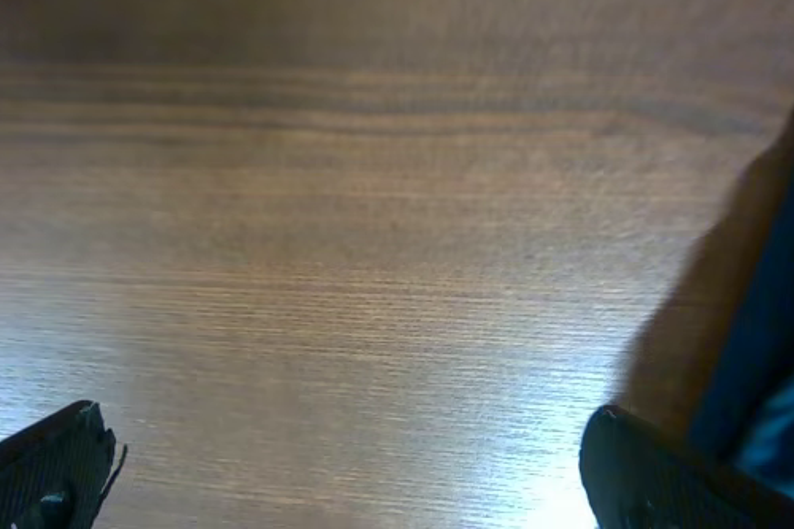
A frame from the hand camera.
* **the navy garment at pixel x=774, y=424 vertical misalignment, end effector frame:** down: 6 centimetres
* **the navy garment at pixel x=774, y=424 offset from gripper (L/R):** right: 15 centimetres
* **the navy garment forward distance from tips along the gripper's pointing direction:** 7 centimetres
